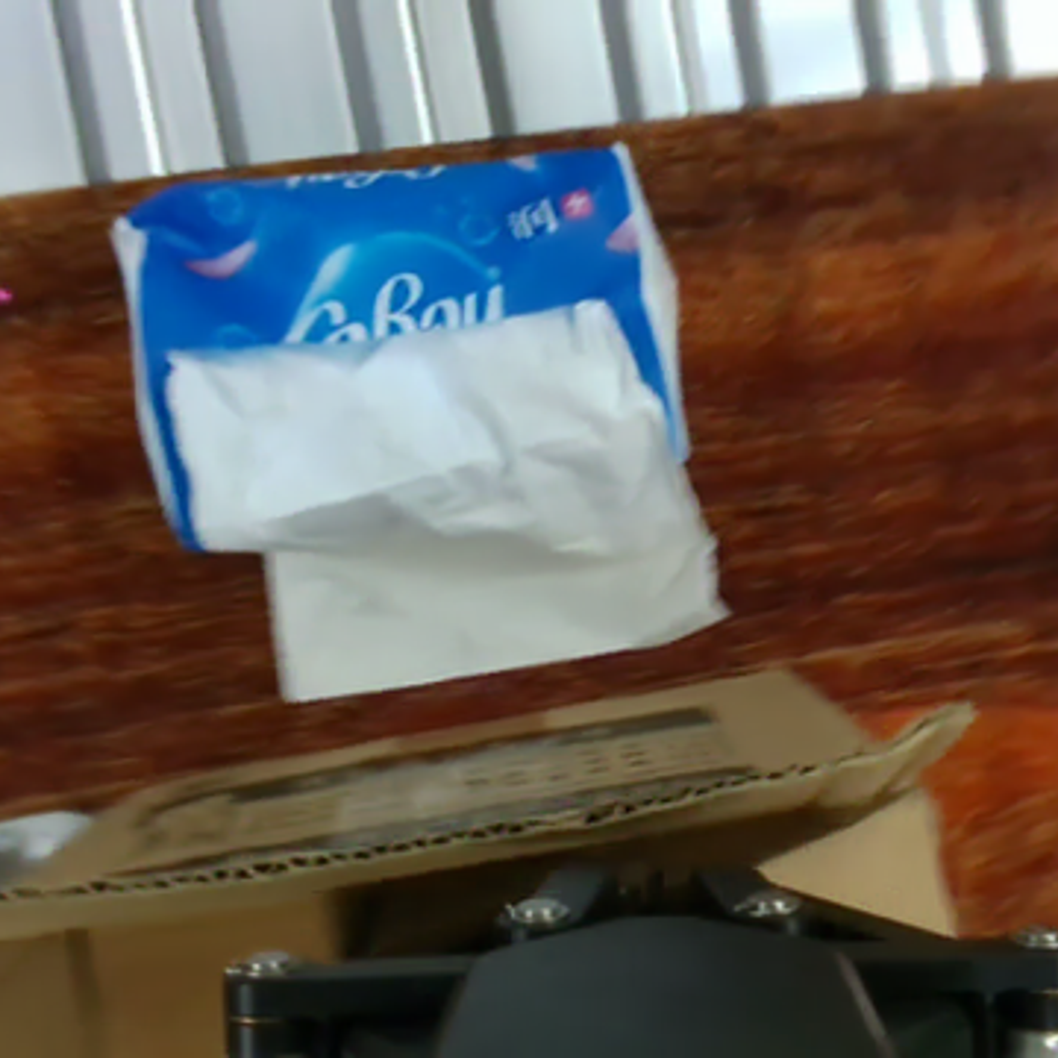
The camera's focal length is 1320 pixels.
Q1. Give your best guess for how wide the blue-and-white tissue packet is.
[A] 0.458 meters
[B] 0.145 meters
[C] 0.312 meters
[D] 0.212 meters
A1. [B] 0.145 meters

